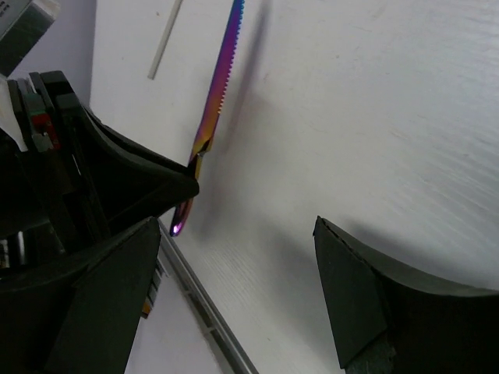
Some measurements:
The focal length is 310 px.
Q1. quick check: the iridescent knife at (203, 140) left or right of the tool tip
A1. left

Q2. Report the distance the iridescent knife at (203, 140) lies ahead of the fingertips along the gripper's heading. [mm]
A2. around 95 mm

